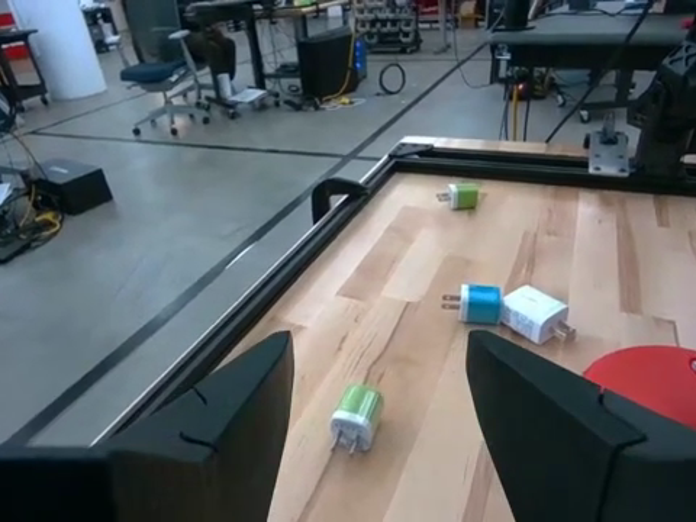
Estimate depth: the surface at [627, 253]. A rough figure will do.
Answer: 0.5 m
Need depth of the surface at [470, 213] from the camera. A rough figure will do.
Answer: 0.6 m
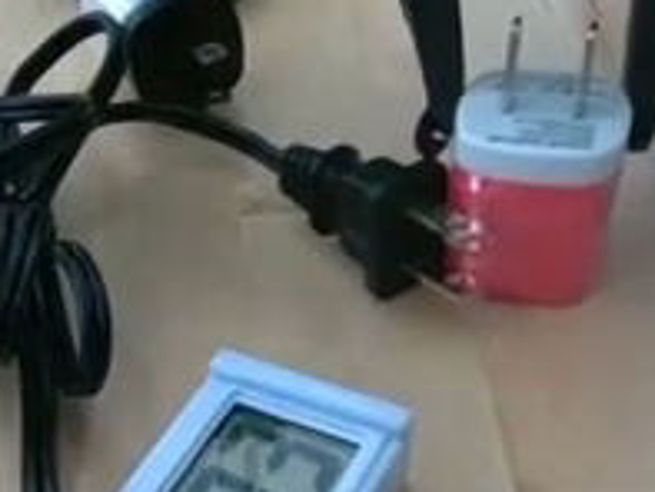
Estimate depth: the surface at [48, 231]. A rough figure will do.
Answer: 0.2 m
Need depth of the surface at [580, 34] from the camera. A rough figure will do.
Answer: 0.3 m
